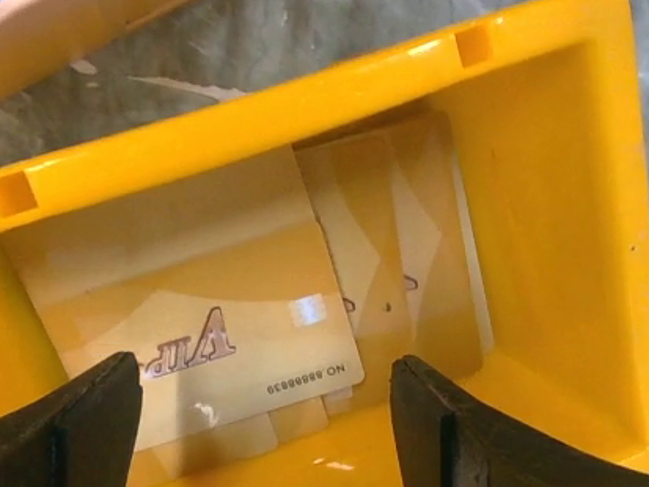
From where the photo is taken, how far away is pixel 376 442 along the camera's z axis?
186 millimetres

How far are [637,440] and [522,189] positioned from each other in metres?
0.07

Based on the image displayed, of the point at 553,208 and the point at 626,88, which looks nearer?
the point at 626,88

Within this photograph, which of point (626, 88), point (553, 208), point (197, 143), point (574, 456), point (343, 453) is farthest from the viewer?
point (343, 453)

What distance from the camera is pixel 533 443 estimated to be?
8.7cm

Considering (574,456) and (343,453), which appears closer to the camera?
(574,456)

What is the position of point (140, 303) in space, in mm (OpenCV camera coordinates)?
(-53, 18, 176)

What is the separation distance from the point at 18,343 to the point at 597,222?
150 millimetres

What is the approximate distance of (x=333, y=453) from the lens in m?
0.19

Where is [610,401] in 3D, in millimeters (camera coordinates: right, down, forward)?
(75, 42, 163)

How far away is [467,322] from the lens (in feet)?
0.68

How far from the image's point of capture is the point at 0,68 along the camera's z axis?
0.412ft

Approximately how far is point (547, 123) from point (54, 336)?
0.472ft

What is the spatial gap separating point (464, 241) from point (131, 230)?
103 mm

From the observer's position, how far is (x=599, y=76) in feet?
0.43

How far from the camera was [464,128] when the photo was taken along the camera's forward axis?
185mm

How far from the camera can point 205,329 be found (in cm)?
18.0

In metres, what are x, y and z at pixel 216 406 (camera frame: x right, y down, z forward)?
(-0.034, 0.050, 0.187)

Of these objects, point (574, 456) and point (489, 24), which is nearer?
point (574, 456)

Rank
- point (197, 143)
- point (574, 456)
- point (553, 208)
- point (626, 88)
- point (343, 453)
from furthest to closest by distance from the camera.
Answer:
1. point (343, 453)
2. point (553, 208)
3. point (626, 88)
4. point (197, 143)
5. point (574, 456)

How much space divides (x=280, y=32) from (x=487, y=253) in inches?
3.65

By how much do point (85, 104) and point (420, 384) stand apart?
12.3 cm

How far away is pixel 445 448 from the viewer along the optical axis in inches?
3.87
